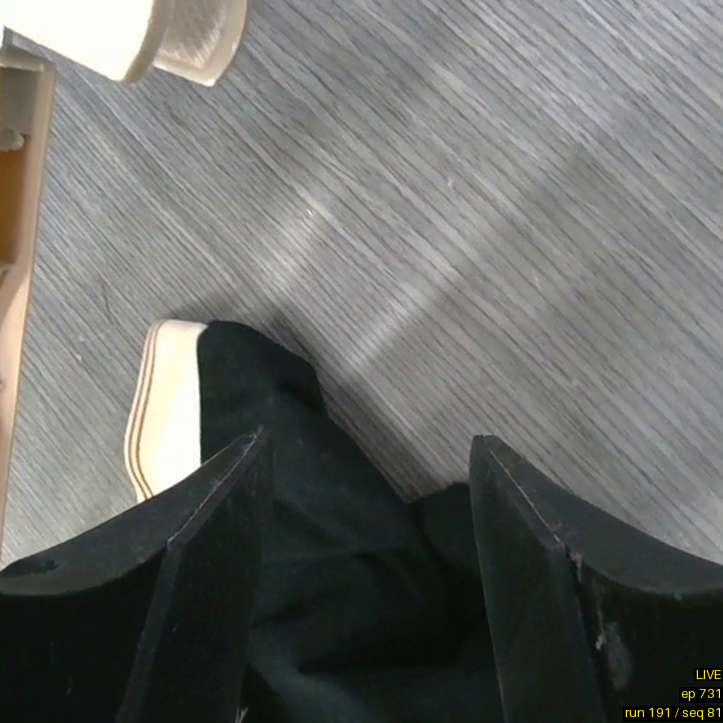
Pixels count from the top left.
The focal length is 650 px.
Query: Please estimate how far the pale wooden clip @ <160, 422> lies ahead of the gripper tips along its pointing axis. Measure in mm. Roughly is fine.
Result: 45
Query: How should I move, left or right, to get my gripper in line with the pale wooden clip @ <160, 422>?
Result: left
